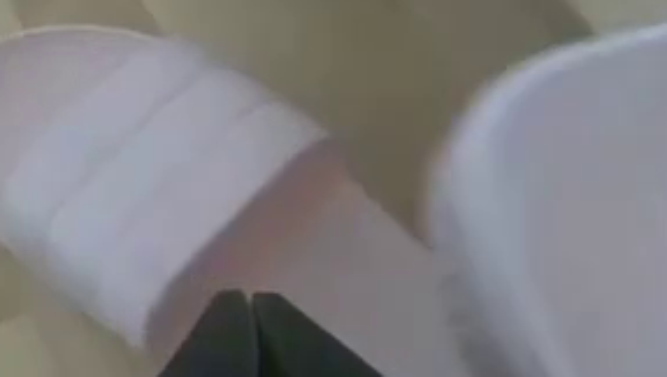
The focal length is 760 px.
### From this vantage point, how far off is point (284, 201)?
0.237 m

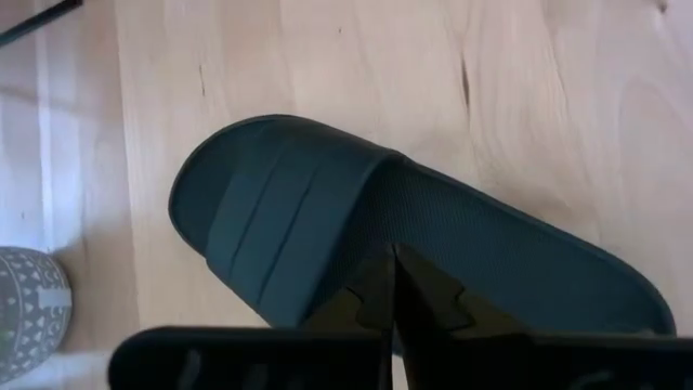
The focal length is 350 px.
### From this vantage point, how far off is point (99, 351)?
0.238 m

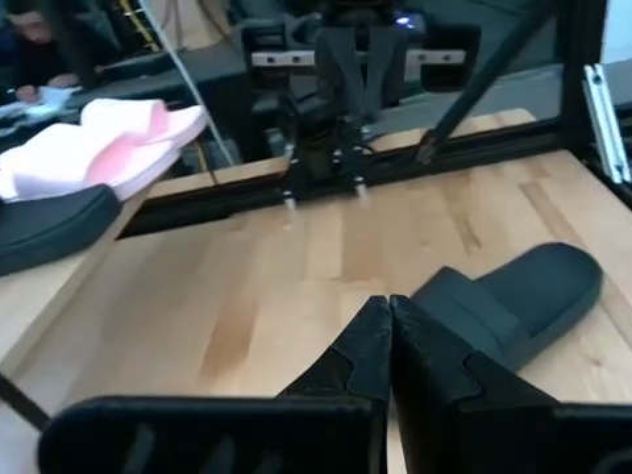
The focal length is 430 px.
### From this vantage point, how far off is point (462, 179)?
0.582 m

